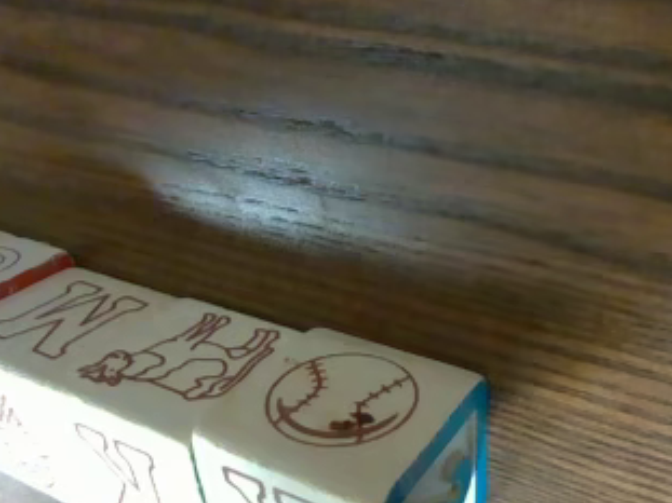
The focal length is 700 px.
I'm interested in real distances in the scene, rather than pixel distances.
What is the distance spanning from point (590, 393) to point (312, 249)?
0.154ft

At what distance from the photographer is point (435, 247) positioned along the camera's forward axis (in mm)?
96

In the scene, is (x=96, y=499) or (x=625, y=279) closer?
(x=625, y=279)

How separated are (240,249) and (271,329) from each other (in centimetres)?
1.4

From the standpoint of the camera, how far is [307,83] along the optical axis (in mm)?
98

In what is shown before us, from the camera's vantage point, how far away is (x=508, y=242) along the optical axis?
89 mm

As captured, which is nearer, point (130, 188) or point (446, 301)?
point (446, 301)

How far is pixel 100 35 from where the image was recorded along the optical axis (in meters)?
0.119

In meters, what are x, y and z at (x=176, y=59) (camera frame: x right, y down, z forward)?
(-0.023, -0.028, 0.111)

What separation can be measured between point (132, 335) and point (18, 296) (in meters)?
0.029

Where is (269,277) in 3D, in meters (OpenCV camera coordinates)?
(-0.010, 0.004, 0.119)

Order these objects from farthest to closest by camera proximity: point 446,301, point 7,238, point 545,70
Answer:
1. point 7,238
2. point 446,301
3. point 545,70

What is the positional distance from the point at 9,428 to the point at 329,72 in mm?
81

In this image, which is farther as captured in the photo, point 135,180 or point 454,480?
point 135,180

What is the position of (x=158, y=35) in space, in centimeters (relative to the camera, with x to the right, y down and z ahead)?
(-2.5, -3.2, 11.1)

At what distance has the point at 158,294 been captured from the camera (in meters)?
0.136

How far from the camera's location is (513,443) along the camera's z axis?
0.102 metres

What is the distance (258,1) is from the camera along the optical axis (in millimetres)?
97

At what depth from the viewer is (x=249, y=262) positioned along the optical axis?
120 mm

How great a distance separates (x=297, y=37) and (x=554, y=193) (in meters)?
0.040

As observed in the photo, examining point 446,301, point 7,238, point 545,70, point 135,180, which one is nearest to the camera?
point 545,70

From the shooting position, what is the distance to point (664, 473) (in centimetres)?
8.8

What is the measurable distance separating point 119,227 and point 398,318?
0.060 metres
